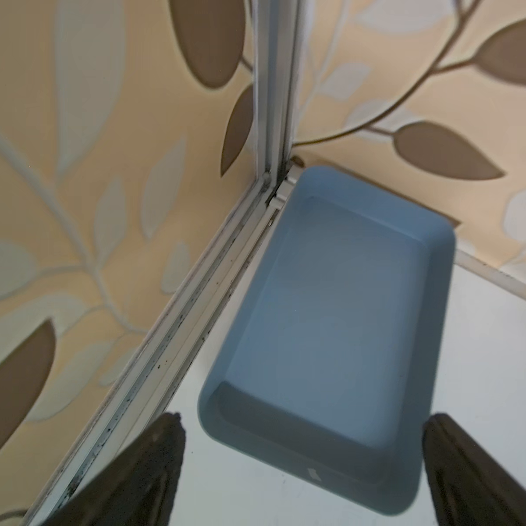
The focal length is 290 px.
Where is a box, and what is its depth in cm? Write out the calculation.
Pixel: (323, 318)
Edge pixels: (294, 475), (414, 203)
Apparent size = sqrt((414 - 294)^2 + (475 - 203)^2) = 297 px
Actual size ≈ 29.4 cm
Depth = focal length * actual size / apparent size = 290 * 29.4 / 297 = 28.7 cm
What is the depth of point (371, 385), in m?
0.296
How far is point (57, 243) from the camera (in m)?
0.167
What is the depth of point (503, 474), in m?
0.068
